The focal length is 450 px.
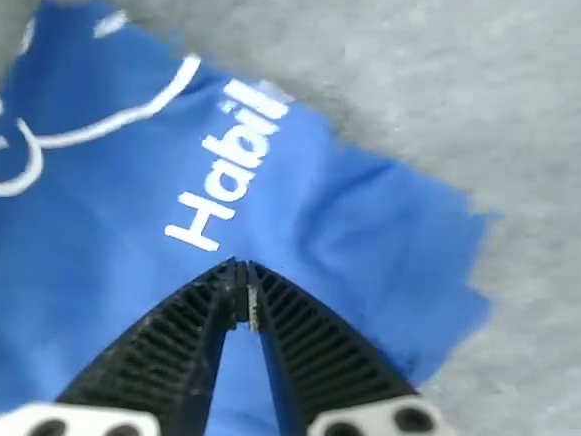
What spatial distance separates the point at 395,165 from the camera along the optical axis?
16.7cm

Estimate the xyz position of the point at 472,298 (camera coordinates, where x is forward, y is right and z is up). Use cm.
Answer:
(18.8, 7.4, -3.3)

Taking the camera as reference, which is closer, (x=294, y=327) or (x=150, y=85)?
(x=294, y=327)

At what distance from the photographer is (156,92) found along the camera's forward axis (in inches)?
6.09

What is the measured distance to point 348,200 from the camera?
0.172m

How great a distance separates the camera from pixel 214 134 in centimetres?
16.0

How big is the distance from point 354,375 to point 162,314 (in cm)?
4.6

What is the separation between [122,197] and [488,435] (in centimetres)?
19.4

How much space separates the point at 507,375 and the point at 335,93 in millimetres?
143

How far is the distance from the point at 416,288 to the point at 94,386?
134 mm

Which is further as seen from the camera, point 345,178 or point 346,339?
point 345,178

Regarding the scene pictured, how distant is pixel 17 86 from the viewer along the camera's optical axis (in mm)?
155

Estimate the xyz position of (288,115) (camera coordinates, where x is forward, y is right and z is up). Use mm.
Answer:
(161, -1, 36)

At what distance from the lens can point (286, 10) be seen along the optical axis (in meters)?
0.156

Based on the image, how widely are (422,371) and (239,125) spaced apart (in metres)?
0.131

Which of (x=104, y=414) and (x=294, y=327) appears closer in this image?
(x=104, y=414)

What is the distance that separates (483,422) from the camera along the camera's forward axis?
213 millimetres

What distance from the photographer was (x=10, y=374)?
0.182m

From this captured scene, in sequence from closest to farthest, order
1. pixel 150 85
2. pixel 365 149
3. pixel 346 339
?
pixel 346 339 → pixel 150 85 → pixel 365 149

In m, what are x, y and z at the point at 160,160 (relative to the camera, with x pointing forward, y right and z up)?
(0.160, -0.046, 0.020)

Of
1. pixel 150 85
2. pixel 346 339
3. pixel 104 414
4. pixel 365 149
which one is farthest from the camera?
pixel 365 149

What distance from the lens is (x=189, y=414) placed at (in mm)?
87

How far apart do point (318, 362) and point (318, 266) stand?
0.087m
